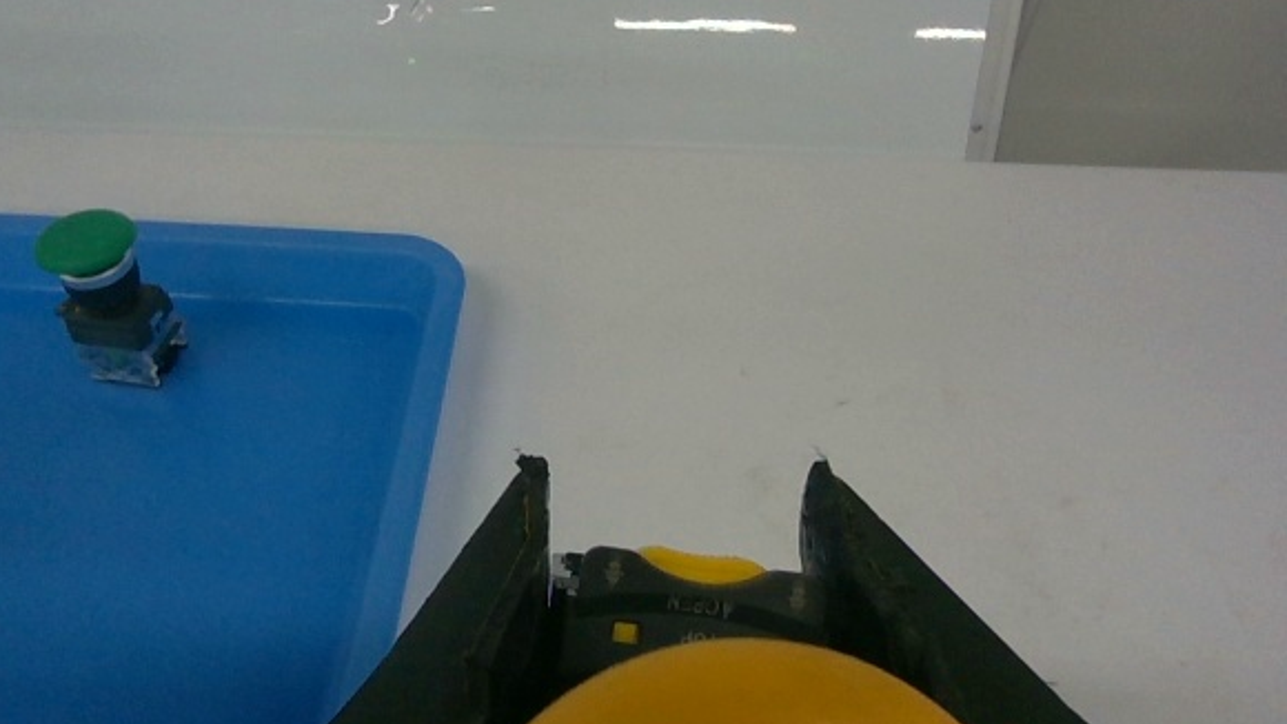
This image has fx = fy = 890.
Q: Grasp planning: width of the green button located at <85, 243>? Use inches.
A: About 1.5 in.
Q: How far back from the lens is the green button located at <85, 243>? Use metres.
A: About 0.356 m.
